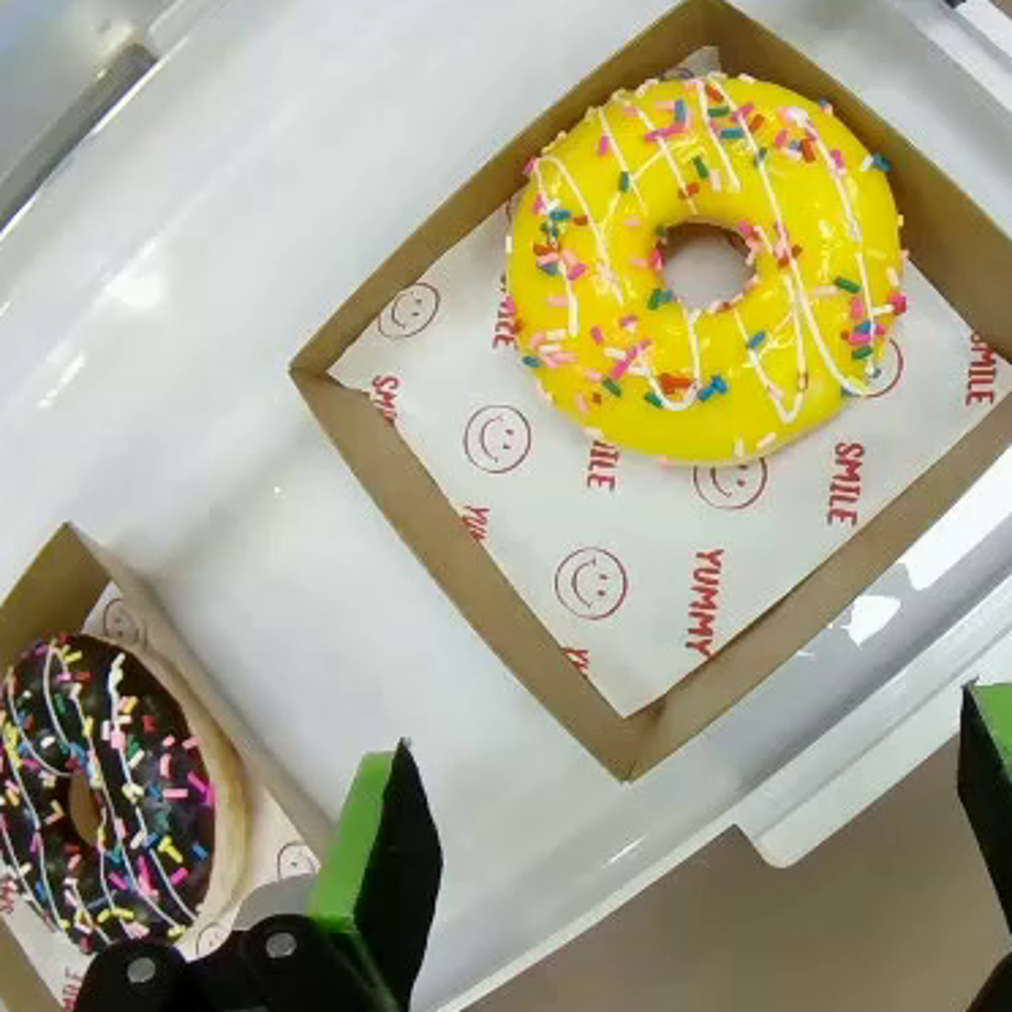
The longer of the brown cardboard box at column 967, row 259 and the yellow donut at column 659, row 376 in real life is the brown cardboard box.
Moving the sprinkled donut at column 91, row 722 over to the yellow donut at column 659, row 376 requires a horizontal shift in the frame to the right.
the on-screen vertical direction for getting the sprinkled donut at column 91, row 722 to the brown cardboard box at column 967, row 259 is up
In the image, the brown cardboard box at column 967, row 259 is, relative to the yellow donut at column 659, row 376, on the right.
